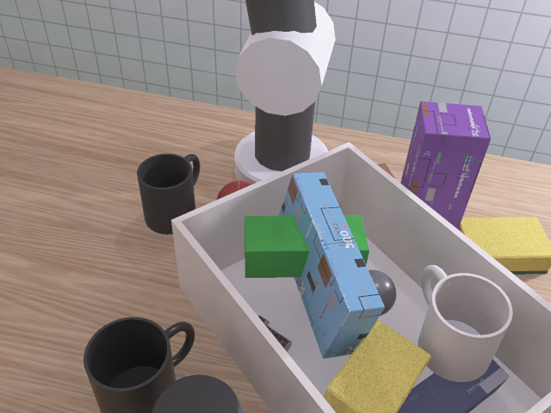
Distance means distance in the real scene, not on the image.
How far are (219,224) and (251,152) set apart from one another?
0.688ft

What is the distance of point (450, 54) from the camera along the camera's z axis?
105.0cm

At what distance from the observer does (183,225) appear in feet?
2.145

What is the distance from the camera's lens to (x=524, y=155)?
1150 millimetres

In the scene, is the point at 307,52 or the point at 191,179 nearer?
the point at 307,52

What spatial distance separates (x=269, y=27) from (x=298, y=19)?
0.035 meters

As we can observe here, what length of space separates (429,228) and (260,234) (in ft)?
0.669

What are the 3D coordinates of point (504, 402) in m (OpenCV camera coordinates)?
(0.248, 0.213, 0.642)

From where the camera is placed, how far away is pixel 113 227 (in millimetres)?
812

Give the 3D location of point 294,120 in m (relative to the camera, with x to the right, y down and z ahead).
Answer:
(0.025, -0.115, 0.795)

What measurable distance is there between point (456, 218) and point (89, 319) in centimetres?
47.6

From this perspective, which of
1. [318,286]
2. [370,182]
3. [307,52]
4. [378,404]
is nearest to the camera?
[378,404]

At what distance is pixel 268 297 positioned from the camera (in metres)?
0.732

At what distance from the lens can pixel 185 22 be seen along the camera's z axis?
1143 millimetres

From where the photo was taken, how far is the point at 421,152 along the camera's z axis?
0.698 metres

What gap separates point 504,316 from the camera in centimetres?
58.4

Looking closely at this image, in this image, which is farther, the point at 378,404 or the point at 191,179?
the point at 191,179
